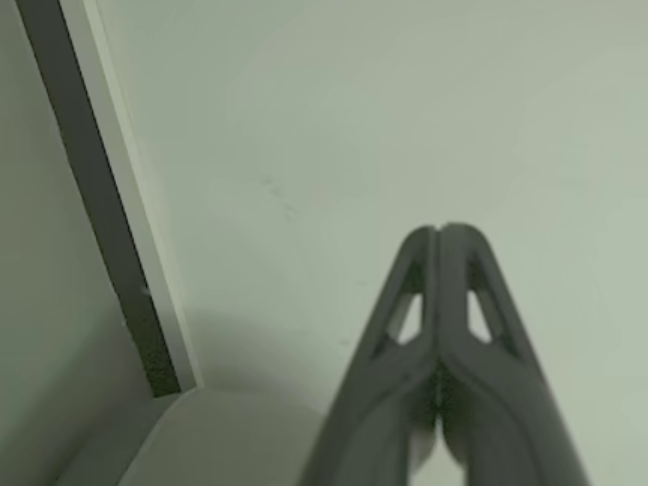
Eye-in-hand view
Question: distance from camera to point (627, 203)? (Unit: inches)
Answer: Close to 22.4 in.

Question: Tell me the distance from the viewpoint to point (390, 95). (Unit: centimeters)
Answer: Estimated at 60.7 cm.

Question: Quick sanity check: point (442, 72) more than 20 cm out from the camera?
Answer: Yep

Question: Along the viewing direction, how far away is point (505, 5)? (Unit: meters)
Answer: Point (505, 5) sits about 0.530 m away.

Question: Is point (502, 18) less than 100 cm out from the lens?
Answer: Yep

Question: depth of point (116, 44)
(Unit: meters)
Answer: 0.652 m or so.

